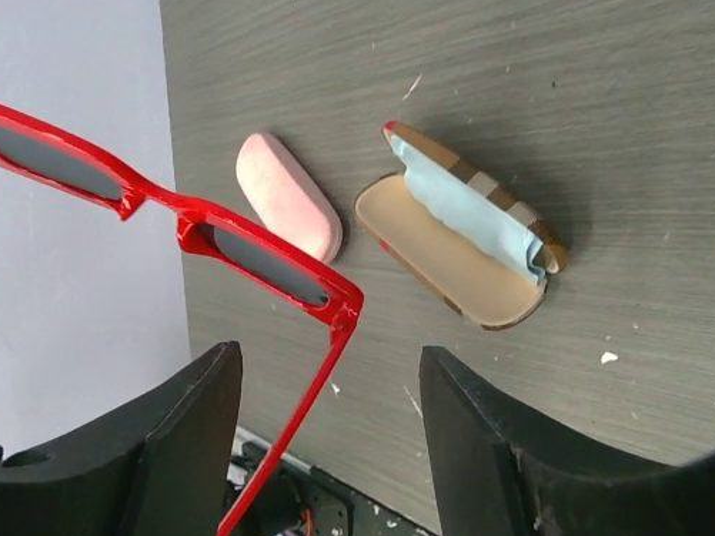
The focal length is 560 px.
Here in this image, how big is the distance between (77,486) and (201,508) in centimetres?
5.4

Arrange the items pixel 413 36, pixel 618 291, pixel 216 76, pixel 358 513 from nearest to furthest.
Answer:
pixel 618 291
pixel 413 36
pixel 358 513
pixel 216 76

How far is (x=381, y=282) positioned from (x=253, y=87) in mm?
262

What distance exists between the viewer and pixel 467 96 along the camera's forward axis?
1.317 feet

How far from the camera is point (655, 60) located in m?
0.31

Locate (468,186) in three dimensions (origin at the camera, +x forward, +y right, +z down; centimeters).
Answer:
(34.4, 6.7, -4.9)

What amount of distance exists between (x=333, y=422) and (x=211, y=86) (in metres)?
0.41

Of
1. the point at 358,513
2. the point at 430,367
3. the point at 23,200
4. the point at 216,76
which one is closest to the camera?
the point at 430,367

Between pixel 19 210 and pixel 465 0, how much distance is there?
23.08 inches

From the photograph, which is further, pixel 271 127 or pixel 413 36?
pixel 271 127

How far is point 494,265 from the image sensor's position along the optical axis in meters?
0.39

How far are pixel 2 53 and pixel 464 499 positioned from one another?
77.2 centimetres

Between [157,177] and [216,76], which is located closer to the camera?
[216,76]

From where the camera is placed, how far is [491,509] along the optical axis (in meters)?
0.08

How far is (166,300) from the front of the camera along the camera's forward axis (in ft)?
2.72

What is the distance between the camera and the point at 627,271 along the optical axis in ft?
1.10

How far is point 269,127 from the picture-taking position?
0.58 metres

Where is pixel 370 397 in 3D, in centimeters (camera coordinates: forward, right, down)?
(52.0, 1.2, 12.0)

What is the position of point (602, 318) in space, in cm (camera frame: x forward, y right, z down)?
(35.0, 15.2, 3.2)

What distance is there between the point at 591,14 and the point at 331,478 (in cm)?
47.4

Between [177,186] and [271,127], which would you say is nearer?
[271,127]

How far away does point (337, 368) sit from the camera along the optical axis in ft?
1.81

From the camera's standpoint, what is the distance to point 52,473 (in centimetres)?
6.0
